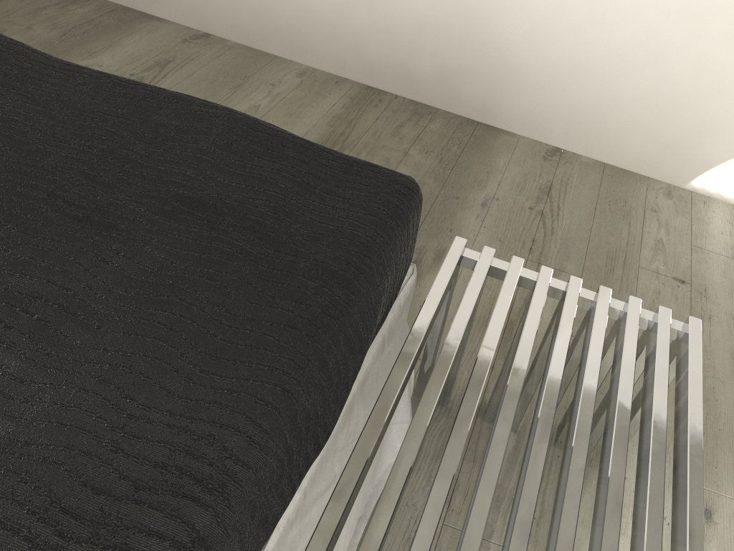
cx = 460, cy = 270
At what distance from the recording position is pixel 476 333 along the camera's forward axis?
1998 mm

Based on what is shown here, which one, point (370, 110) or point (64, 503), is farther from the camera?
point (370, 110)

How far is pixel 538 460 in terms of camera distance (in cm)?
106

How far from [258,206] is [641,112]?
2.09 metres

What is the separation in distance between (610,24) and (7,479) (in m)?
2.47

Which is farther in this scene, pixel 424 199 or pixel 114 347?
pixel 424 199

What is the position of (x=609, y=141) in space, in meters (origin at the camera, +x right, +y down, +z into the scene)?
(0.68, -0.59, 2.84)

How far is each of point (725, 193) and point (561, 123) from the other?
0.81 meters

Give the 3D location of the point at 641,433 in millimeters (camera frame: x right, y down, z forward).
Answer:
(349, 316, 1215)

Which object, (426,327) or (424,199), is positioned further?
(424,199)

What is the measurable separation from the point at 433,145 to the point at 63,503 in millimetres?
2246

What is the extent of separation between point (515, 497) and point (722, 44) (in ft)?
6.93

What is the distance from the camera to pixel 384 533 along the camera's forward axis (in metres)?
0.93

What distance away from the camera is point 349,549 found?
1.40 meters

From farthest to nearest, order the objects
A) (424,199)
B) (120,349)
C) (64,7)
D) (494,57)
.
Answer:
(64,7) > (494,57) > (424,199) > (120,349)

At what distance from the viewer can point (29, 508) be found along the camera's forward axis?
0.64 meters

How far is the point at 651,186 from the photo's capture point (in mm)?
2839

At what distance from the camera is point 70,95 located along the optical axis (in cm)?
117

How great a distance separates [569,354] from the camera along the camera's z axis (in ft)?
5.01

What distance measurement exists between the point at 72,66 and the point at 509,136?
1959mm

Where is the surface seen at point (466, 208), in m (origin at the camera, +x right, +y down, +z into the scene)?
(0.02, -0.24, 2.46)

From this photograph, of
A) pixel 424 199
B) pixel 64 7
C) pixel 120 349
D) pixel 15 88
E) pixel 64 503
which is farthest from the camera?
pixel 64 7

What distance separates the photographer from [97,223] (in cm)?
94
